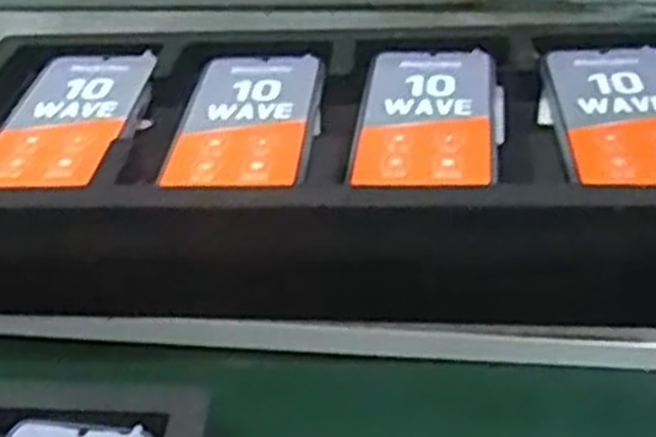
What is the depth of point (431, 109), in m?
0.54
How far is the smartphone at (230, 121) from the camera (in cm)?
54.7
